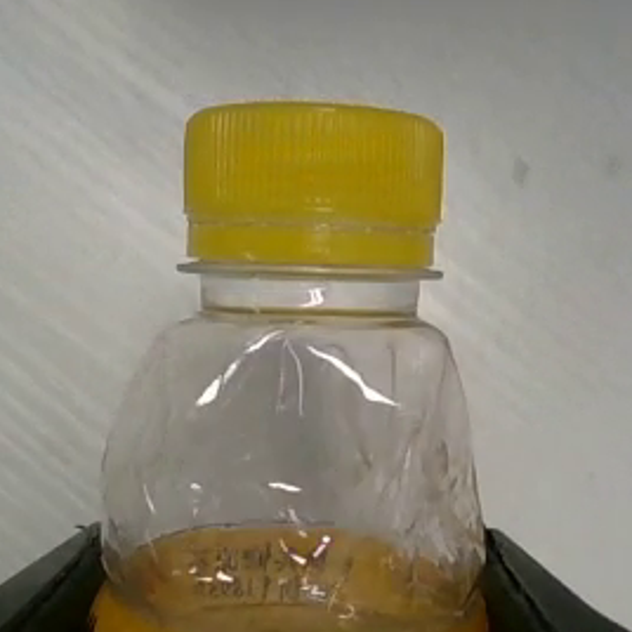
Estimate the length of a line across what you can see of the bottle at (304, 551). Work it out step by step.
Actual span: about 5.1 cm
Endpoints: (104, 551), (482, 551)
Span in pixels = 482 - 104 = 378 px
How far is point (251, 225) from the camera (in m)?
0.114
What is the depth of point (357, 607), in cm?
10.7
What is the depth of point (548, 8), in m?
0.208
